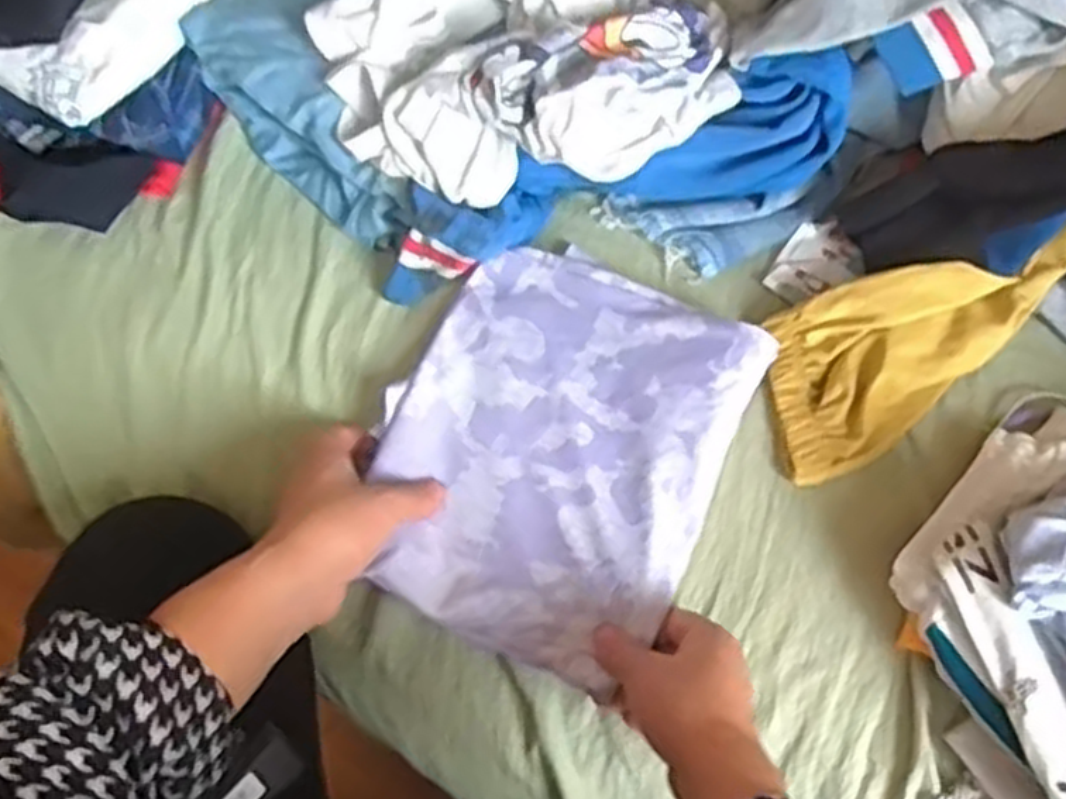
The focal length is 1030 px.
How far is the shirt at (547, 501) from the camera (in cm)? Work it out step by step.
Edge pixels: (628, 278), (476, 648)
Real size ≈ 24.0 cm
Size in pixels = √((628 - 476)² + (648 - 278)²) = 400 px
Depth = focal length × real size / size in pixels = 1030 × 24.0 / 400 = 61.8 cm
